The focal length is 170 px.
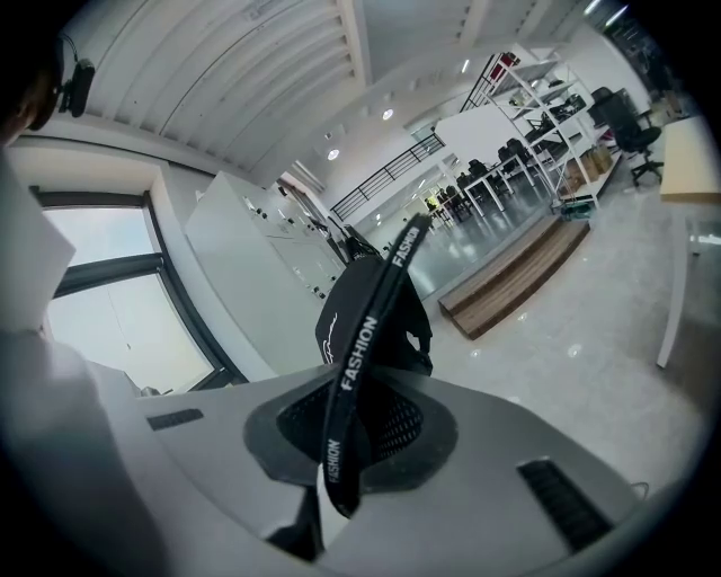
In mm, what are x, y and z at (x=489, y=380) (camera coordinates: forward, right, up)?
(852, 858, -636)

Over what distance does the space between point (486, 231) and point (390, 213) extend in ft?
19.58

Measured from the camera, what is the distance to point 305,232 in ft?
3.84

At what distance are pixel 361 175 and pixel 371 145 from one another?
4.817 ft

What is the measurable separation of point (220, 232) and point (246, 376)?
0.82 metres

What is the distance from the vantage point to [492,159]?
4229mm

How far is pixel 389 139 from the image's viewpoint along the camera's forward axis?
20.284ft

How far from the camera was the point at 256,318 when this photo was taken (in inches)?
28.38

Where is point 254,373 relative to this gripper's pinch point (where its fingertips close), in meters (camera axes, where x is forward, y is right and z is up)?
(0.705, -0.581, -0.464)

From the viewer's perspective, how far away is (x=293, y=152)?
1699mm

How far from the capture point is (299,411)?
6.7 cm

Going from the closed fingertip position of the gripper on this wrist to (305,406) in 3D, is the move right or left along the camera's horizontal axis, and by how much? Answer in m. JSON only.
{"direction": "left", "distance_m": 0.018}

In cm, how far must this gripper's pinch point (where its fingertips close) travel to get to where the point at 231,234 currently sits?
83.8

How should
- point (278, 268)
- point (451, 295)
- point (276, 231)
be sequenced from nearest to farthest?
1. point (278, 268)
2. point (276, 231)
3. point (451, 295)

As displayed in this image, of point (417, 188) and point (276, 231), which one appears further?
point (417, 188)

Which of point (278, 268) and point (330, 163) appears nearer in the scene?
point (278, 268)

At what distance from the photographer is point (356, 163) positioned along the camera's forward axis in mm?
6663

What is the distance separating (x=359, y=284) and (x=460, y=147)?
329.91 inches

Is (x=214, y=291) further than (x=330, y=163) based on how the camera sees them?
No

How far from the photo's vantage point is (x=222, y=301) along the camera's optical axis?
0.74m

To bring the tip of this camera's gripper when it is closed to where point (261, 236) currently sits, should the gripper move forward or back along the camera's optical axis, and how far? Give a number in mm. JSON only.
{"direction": "forward", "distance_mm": 537}

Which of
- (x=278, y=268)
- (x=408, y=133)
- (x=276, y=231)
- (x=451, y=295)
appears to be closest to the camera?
(x=278, y=268)

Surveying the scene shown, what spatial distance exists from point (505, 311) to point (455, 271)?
90.8cm

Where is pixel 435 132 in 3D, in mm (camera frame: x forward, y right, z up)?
(5557, 3375, 6523)

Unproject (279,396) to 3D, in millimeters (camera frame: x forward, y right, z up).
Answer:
(70, -38, -55)

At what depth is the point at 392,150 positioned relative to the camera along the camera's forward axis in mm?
6335

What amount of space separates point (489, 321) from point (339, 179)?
25.707ft
